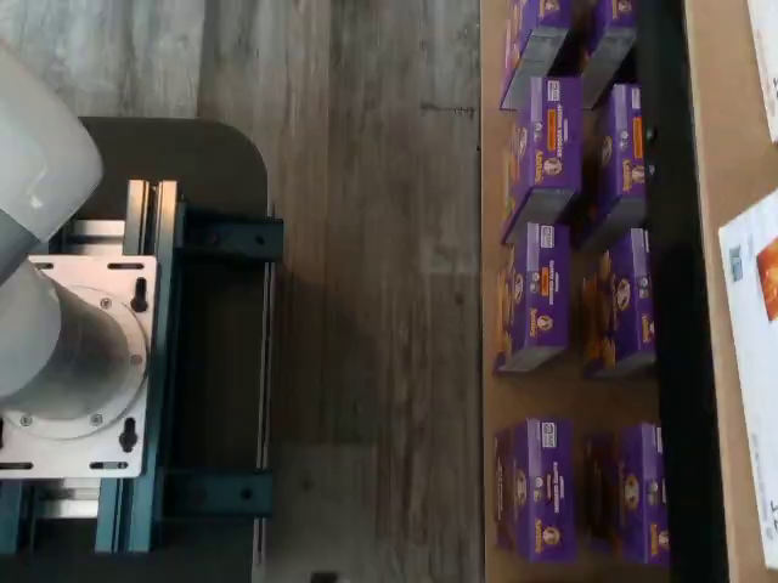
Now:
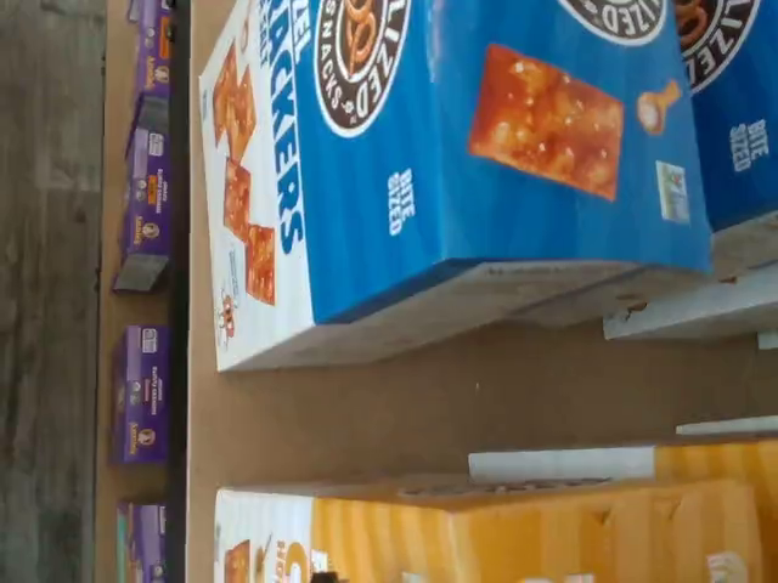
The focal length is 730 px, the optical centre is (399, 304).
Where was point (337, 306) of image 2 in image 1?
out of view
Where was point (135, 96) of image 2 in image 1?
[521, 189]
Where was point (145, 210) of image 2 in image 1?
[539, 303]
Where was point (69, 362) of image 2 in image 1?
[453, 438]
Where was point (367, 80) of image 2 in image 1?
out of view
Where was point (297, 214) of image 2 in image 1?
out of view
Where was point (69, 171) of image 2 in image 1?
[448, 256]
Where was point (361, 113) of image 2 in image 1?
out of view
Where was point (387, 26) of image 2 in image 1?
out of view
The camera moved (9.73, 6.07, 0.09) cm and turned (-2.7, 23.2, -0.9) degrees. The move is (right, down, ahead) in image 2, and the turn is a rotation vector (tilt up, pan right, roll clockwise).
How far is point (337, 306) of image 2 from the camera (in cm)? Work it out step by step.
In image 1: out of view, so can't triangulate
Depth ≈ 19.3 cm
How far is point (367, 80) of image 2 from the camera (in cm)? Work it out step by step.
In image 1: out of view, so can't triangulate
Depth ≈ 17.9 cm
